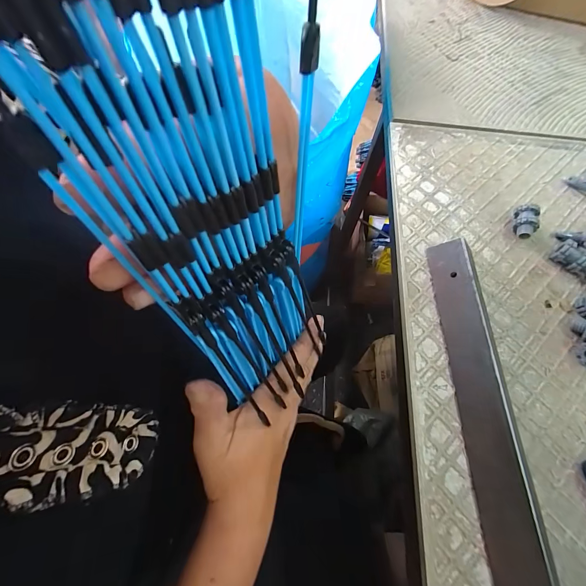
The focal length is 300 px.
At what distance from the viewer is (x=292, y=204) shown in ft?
0.469

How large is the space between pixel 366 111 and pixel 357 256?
0.661m

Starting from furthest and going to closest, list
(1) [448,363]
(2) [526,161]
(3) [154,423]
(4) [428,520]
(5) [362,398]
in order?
(5) [362,398] → (2) [526,161] → (1) [448,363] → (4) [428,520] → (3) [154,423]

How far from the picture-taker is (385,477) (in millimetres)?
756

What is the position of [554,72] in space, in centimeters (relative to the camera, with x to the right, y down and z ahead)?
(38.9, -32.7, 43.8)

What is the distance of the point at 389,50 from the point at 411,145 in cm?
20.0

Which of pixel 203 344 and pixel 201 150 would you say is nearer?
pixel 201 150

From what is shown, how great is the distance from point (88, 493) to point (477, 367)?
0.949 feet

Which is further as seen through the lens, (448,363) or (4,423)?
(448,363)

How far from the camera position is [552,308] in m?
0.297

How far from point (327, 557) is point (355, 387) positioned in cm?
47.4

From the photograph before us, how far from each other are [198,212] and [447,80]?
49.3cm

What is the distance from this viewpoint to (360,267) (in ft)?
3.328

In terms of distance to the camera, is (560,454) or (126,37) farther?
(560,454)

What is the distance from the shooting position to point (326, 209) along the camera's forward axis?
1.578 ft

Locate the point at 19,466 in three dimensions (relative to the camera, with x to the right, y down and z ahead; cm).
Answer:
(-12.4, 7.9, 13.4)

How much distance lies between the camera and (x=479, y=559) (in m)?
0.217

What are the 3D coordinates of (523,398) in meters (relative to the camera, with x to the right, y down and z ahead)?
(0.206, 0.094, 0.263)

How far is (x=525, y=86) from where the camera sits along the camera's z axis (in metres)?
0.424

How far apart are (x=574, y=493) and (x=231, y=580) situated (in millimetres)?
270

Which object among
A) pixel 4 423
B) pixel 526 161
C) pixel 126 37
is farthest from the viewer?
pixel 526 161

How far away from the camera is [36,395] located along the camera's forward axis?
5.52 inches

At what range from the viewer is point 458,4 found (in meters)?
0.492
